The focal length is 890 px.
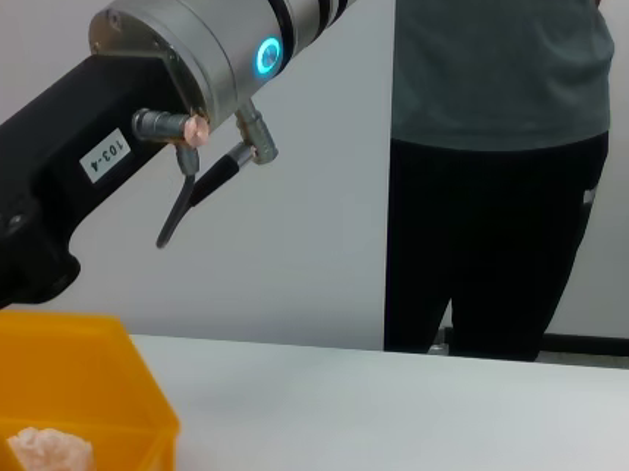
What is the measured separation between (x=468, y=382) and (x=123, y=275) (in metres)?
0.324

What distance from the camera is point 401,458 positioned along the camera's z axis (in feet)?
1.914

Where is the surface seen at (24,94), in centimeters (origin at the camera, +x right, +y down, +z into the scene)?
(-25.7, -12.5, 77.8)

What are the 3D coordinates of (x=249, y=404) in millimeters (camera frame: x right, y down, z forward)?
(-48, 125, 658)

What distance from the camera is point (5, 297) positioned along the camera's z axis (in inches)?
11.55

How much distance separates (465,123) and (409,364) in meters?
0.374

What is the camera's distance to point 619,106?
2475mm

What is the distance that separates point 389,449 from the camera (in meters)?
0.594

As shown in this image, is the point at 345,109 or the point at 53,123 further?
the point at 345,109

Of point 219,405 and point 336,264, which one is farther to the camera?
point 336,264

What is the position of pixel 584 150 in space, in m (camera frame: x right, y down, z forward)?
(0.303, -0.096, 1.038)

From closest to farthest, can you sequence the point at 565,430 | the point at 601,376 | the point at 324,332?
the point at 565,430, the point at 601,376, the point at 324,332

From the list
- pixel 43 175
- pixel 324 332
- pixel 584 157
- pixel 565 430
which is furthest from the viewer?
pixel 584 157

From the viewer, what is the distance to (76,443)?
471 mm

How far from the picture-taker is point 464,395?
0.681 meters

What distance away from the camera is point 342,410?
0.650 m

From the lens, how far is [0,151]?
299 mm

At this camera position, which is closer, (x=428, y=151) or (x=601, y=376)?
(x=601, y=376)

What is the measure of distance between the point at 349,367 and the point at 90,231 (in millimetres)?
271

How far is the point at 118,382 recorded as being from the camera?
47.5cm

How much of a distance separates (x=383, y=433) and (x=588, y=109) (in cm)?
54.7

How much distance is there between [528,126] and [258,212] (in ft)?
1.217

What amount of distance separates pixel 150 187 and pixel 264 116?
0.400 feet
